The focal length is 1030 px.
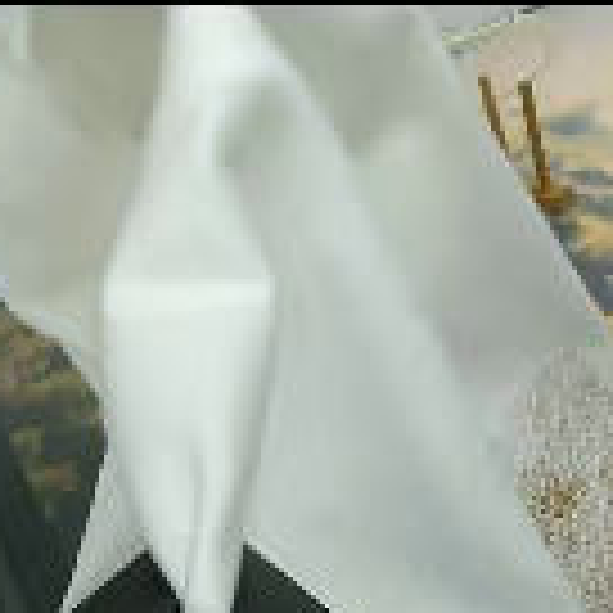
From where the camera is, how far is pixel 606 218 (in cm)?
76.1

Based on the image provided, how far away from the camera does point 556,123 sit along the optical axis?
910 millimetres

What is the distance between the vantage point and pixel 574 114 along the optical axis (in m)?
0.91

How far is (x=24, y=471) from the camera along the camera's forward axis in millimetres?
754
